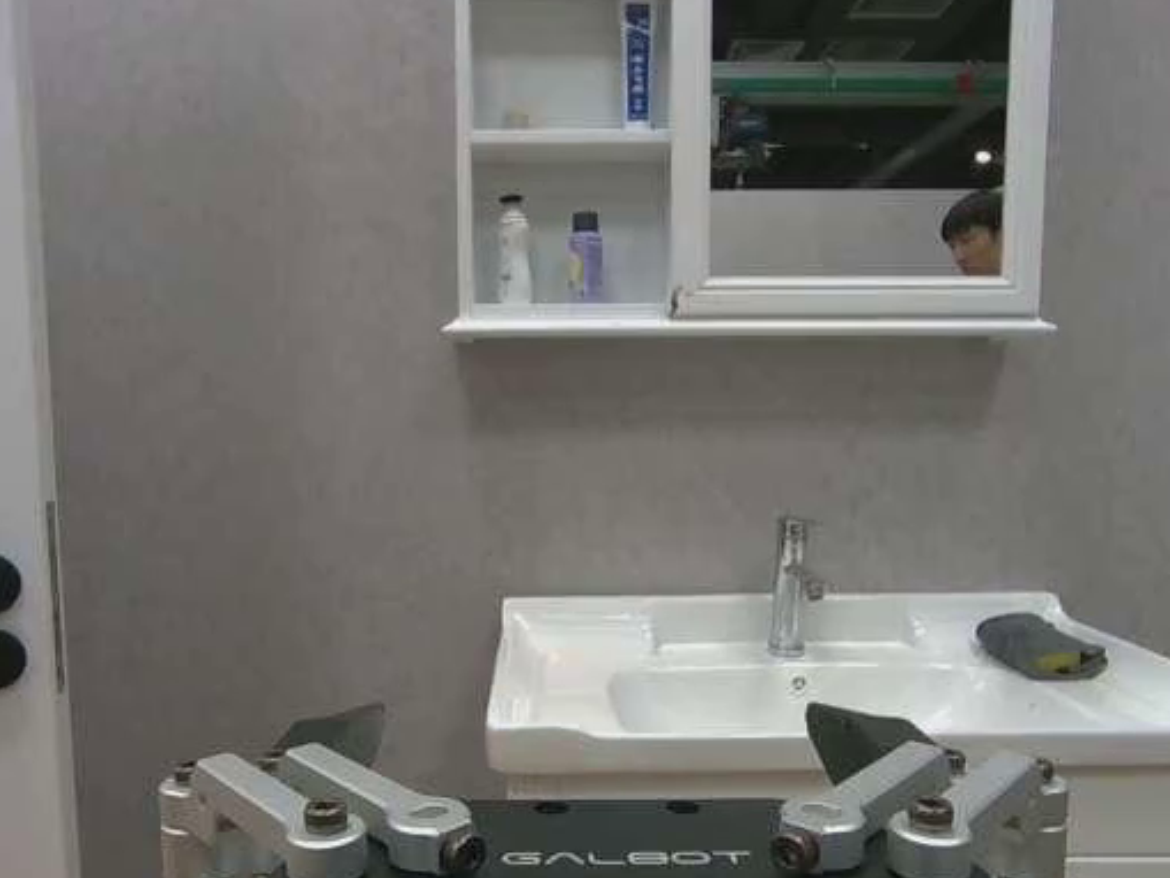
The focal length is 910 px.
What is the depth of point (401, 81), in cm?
125.6
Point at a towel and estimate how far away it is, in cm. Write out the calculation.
Position in the image: (1040, 644)
Edges: (982, 620), (1095, 677)
Apparent span = sqrt((1095 - 982)**2 + (677 - 620)**2) = 127 px
Physical span ~ 15.4 cm
Depth = focal length * physical span / apparent span = 910 * 15.4 / 127 = 110.3 cm
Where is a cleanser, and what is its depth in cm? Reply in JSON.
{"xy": [513, 253], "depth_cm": 120.8}
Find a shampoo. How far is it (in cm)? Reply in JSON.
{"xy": [589, 258], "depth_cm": 119.1}
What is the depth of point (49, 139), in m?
1.272
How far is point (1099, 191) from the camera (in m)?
1.256
